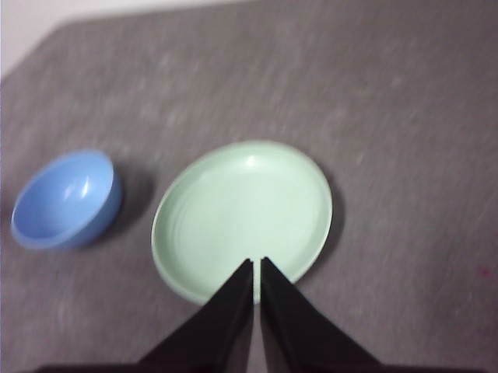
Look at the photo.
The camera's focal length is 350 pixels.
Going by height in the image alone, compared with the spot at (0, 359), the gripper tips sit higher.
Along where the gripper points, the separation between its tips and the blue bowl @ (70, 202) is 33.5 centimeters.
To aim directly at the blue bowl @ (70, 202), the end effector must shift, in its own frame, down.
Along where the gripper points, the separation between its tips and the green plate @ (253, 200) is 27.7 centimeters.
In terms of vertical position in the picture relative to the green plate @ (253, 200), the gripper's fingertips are further down.
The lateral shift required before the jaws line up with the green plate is 0.3 centimeters to the left.
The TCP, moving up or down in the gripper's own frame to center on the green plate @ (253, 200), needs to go 9.5 centimeters down.
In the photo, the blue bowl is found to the left of the gripper.
